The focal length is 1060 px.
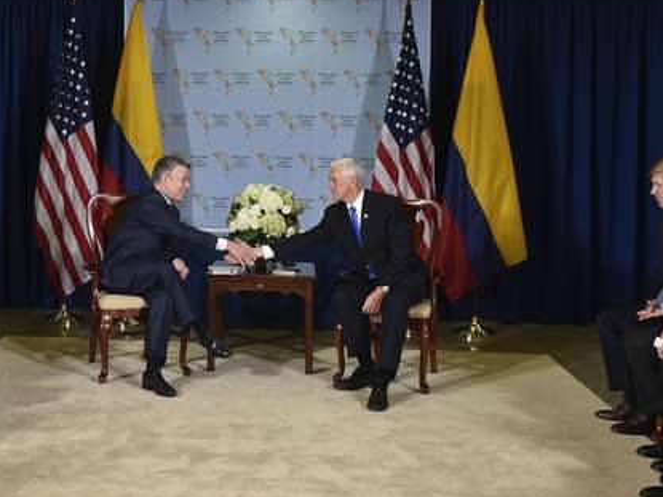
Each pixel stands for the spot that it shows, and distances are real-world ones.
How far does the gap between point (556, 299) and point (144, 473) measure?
16.5 ft

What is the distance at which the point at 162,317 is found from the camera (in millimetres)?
6293

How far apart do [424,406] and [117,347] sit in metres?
2.40

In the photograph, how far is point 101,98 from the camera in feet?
28.7

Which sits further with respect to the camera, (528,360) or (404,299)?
(528,360)

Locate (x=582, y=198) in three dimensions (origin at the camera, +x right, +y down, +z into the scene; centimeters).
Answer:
(203, -41, 882)

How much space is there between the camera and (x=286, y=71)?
8338 mm

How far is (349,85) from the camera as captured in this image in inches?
328

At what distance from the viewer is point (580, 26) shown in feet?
28.7

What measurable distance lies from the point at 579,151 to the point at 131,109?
11.9 ft

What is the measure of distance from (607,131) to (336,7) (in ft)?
8.04

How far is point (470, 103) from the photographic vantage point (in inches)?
323

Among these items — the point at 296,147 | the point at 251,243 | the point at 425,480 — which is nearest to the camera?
the point at 425,480

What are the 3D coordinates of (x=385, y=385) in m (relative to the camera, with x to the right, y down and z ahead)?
(0.29, 0.75, 5.91)

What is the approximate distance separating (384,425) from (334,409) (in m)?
0.38

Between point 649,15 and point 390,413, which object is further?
point 649,15

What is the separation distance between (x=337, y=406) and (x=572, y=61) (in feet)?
13.8

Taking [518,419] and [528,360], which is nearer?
[518,419]

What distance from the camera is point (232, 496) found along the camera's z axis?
14.3 feet

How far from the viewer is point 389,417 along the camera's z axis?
5.72 m

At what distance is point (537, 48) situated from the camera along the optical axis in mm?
8760

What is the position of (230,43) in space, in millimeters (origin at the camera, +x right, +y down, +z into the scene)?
(-796, -1621, 8342)

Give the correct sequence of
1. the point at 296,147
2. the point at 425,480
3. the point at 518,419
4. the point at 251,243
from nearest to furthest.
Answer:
1. the point at 425,480
2. the point at 518,419
3. the point at 251,243
4. the point at 296,147
